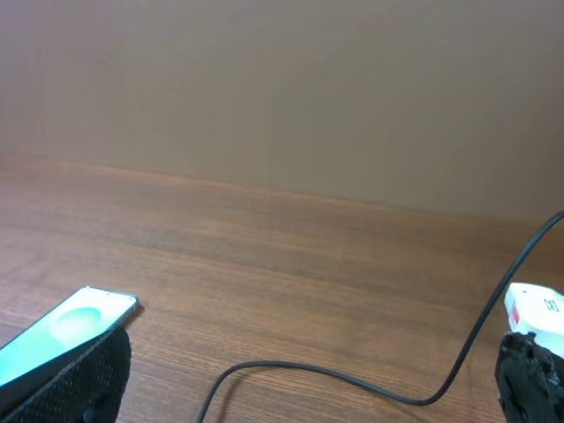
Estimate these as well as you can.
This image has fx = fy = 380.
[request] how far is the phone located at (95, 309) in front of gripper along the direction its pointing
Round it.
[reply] 21 centimeters from the fingertips.
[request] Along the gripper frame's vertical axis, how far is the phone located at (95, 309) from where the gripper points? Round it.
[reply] Move 16 centimeters down.
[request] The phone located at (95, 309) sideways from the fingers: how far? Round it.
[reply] That's 21 centimeters left.
